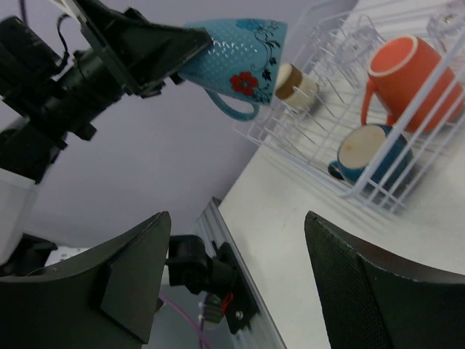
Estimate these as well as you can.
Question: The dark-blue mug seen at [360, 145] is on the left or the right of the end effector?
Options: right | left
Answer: right

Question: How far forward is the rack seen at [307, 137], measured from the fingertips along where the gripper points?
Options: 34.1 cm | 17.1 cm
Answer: 34.1 cm

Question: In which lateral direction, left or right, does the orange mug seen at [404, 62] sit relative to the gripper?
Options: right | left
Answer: right

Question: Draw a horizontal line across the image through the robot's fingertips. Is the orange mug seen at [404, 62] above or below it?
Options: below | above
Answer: above

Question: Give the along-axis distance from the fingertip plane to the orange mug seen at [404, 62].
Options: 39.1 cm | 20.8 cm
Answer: 20.8 cm

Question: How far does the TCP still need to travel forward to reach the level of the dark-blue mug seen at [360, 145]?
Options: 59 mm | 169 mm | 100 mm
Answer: 169 mm

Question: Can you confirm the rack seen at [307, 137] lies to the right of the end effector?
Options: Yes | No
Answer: Yes

